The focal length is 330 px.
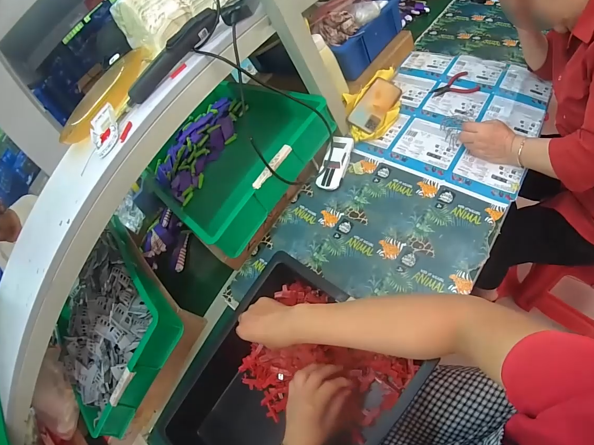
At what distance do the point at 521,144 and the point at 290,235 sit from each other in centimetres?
48.0

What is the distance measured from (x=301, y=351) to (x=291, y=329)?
0.096m

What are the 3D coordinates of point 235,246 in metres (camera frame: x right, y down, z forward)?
(-0.119, 0.047, 0.618)

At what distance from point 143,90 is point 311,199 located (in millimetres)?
401

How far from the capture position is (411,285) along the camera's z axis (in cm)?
50.5

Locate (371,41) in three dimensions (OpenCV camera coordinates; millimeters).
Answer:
(167, -447, 698)

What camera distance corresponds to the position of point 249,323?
0.448 metres

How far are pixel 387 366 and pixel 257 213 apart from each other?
1.152ft

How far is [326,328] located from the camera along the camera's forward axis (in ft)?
1.310

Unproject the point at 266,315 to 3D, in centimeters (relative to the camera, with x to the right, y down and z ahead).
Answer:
(-4.7, 13.2, 45.0)

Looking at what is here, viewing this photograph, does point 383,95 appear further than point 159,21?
Yes

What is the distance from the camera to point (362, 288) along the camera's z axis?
544 millimetres

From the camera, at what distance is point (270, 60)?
0.867m

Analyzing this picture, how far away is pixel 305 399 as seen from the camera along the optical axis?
378 millimetres

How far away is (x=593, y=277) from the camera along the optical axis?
54.7cm

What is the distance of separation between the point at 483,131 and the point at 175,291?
83.3cm

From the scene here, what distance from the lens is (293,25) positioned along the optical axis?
0.498 meters

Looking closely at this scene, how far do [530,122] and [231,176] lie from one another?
27.02 inches

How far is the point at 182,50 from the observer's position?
0.480m
